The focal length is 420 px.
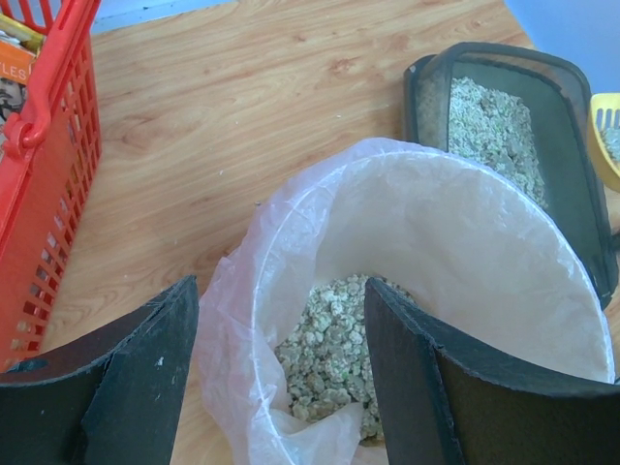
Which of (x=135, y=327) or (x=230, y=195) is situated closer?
(x=135, y=327)

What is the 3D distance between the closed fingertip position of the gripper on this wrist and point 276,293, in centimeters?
10.3

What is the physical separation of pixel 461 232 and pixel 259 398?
21.2 cm

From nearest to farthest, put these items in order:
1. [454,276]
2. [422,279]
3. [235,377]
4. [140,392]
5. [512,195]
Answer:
[140,392], [235,377], [512,195], [454,276], [422,279]

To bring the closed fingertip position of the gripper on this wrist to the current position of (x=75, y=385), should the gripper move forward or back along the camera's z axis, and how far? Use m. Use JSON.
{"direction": "back", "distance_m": 0.091}

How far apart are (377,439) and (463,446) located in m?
0.384

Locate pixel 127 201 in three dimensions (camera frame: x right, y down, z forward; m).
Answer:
(-0.208, -0.035, 0.463)

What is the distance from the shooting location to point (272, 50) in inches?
22.89

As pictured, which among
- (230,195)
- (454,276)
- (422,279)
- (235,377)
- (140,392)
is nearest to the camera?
(140,392)

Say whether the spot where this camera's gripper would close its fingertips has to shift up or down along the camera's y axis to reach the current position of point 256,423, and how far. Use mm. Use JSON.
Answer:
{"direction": "down", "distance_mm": 76}

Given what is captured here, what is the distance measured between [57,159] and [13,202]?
99 mm

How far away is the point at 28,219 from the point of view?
267 millimetres

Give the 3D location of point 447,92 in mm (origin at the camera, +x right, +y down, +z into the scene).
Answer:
(162, -167, 509)

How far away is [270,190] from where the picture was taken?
516mm

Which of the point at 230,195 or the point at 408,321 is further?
the point at 230,195

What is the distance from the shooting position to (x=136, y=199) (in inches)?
18.37

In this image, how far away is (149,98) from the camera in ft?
1.670

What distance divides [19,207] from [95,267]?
0.221 m

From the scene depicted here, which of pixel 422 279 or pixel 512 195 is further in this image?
pixel 422 279

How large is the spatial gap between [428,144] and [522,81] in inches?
9.27

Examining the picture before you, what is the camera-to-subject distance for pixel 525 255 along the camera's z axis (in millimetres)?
311

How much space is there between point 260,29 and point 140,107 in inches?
8.20

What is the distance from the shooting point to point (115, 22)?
20.82 inches

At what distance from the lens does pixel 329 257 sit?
0.429 meters

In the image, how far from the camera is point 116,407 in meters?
0.072

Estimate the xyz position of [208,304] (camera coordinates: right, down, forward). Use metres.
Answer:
(-0.063, 0.044, 0.254)

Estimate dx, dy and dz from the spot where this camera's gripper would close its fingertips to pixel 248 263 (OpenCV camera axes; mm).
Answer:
(-24, -1, 83)
